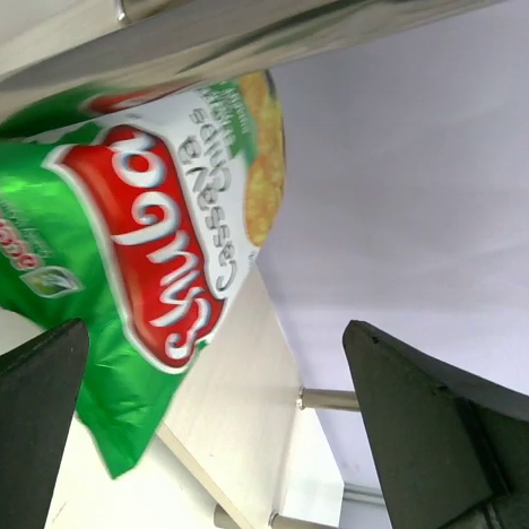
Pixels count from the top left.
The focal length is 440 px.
You're trying to reach the green bag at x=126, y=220. Move left or right? Reply in plain English. Left!
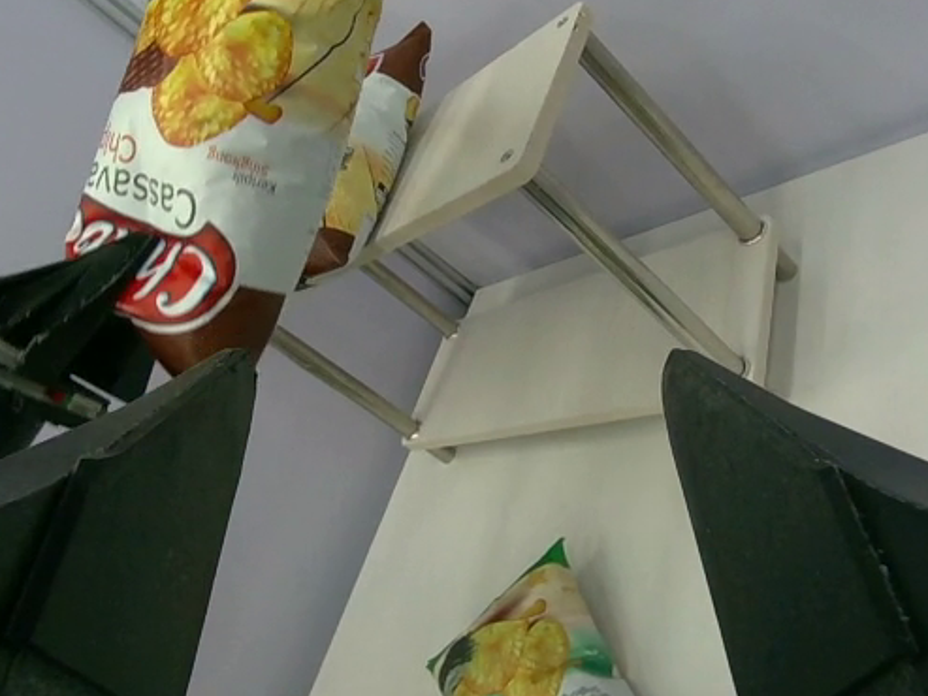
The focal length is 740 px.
You're trying to reach the silver shelf leg at x=546, y=194. Move left or right? Reply in plain English. Right!
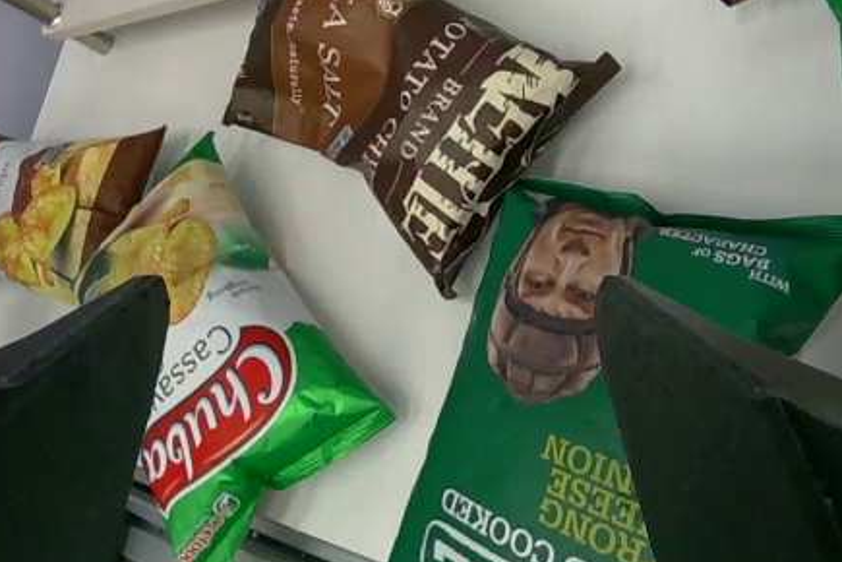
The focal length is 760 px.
You're trying to reach the dark green REAL bag at x=523, y=543. Move left or right? Reply in plain English. Right!
